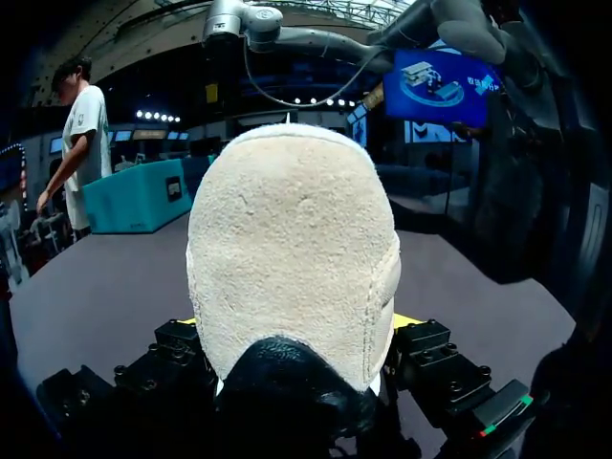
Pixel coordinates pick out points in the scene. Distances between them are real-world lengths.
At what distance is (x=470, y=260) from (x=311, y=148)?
281mm

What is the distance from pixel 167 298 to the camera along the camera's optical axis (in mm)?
159

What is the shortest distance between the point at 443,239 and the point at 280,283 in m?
0.32

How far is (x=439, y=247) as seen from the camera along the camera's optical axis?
9.78 inches

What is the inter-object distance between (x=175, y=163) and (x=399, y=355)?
0.52 metres

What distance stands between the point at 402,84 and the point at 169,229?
5.394 ft

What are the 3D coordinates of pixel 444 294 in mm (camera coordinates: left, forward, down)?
(-137, 157, 59)

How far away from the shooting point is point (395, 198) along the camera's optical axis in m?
0.54

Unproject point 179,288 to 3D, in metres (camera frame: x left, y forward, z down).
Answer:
(0.130, 0.177, 0.057)

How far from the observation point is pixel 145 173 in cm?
29.1

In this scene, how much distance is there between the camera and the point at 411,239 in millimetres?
277

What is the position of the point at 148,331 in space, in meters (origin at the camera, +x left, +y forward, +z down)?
(0.130, 0.117, 0.081)

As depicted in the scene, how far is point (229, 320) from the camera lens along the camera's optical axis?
5.2 centimetres

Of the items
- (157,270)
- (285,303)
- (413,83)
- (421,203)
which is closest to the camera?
(285,303)

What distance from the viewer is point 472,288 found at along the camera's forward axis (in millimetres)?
155

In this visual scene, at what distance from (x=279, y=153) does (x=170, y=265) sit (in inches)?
9.65

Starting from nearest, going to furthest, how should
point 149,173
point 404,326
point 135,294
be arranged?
point 404,326, point 135,294, point 149,173

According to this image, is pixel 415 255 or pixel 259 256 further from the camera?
pixel 415 255

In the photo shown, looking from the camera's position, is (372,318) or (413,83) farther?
(413,83)

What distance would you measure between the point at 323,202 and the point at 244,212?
0.068 feet

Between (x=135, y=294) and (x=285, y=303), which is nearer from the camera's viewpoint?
(x=285, y=303)

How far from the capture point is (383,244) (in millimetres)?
54

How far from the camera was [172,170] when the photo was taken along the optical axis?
1.244ft
